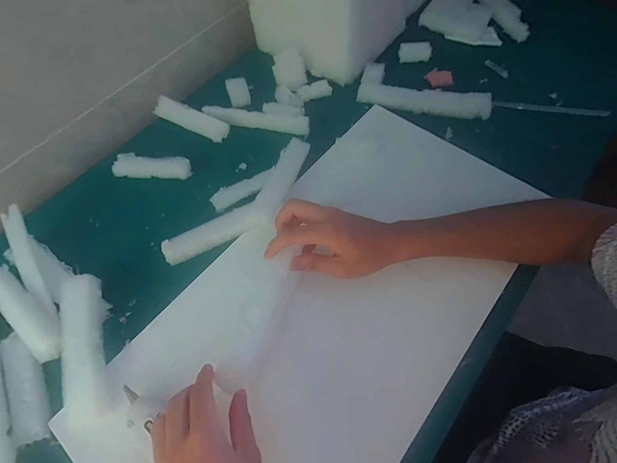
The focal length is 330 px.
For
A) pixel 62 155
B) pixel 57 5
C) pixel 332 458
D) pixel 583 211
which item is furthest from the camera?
pixel 62 155

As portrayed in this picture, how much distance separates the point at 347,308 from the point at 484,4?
660 millimetres

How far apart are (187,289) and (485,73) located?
641mm

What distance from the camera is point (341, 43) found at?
0.512 meters

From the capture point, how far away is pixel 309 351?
371 mm

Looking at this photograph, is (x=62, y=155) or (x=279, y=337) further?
(x=62, y=155)

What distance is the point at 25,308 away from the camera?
38.5 cm

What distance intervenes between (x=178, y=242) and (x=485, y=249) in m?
0.381

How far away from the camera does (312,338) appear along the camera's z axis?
1.236ft

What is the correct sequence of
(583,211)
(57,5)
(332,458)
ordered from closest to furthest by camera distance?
(332,458)
(583,211)
(57,5)

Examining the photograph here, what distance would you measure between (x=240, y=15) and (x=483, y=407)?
785mm

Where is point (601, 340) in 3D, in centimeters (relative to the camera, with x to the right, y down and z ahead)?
(93.6, 34.8, 104.2)

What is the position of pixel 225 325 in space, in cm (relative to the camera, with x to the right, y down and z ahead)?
(-9.9, 11.2, 38.8)

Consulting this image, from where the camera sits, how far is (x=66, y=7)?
418 mm

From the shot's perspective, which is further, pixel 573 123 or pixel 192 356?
pixel 573 123

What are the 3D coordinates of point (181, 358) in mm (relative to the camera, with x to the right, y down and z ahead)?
(-144, 144, 369)

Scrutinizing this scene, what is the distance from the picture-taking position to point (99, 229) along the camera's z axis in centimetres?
46.5

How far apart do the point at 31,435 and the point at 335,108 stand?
0.578 metres

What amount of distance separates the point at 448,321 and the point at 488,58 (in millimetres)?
486

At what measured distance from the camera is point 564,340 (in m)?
1.108

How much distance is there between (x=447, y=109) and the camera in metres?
0.524

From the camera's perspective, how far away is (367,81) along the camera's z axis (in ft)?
1.819

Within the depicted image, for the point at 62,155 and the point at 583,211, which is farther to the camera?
the point at 62,155
